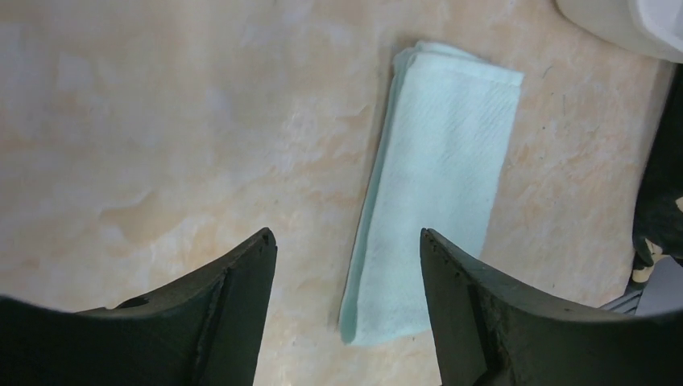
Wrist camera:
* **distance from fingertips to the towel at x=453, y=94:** 16.7 centimetres.
